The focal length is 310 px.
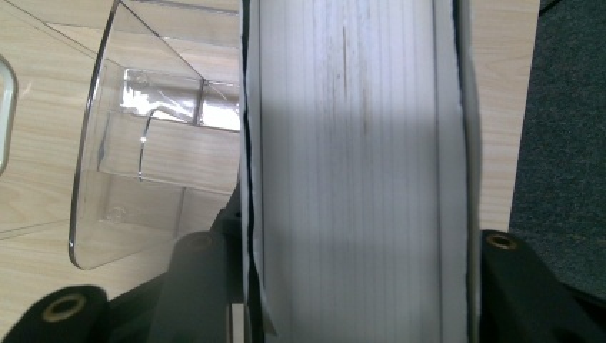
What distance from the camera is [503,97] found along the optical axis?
0.26 metres

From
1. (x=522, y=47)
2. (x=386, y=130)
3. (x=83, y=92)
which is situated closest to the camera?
(x=386, y=130)

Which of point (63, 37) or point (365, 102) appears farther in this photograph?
point (63, 37)

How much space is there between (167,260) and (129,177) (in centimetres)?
8.2

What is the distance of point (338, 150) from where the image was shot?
0.206ft

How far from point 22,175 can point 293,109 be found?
13.49 inches

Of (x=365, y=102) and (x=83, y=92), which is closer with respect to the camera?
(x=365, y=102)

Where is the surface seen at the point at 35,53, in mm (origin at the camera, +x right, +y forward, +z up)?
(-249, 287, 109)

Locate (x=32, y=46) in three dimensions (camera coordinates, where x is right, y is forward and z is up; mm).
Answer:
(-252, 288, 116)

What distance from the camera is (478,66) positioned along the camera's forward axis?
265 millimetres

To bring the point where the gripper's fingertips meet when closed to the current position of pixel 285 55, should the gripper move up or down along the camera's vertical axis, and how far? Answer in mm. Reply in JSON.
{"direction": "up", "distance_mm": 30}

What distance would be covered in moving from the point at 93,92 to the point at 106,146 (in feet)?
0.50

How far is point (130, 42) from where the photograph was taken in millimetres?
180

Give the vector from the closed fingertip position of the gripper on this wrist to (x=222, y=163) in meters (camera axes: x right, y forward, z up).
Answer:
(-0.080, 0.163, 0.013)

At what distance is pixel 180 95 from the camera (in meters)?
0.28

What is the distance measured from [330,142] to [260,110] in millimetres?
16

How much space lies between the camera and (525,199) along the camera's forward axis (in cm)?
95.7

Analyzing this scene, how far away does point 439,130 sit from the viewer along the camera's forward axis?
0.06m

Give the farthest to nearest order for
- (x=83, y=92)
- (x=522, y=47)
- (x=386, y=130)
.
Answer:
(x=83, y=92) > (x=522, y=47) > (x=386, y=130)

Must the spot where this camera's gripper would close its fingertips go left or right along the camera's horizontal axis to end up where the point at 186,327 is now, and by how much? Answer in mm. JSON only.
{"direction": "left", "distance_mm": 28}

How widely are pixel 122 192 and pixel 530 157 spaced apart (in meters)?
1.11

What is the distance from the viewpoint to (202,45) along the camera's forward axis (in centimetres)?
27.8

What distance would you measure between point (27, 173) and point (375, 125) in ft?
1.15

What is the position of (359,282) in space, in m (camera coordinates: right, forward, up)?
(0.012, 0.063, -0.023)

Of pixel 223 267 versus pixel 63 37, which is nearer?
pixel 223 267

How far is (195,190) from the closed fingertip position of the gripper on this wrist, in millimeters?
194

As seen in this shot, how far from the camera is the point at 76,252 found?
0.518 feet
